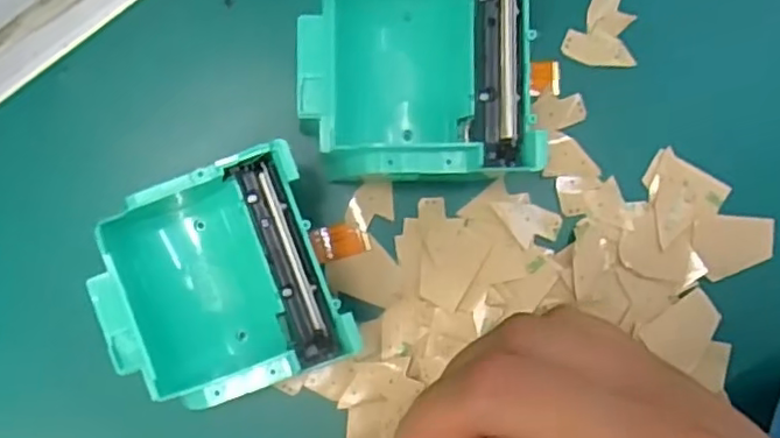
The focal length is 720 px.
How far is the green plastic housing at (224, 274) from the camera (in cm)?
24.7
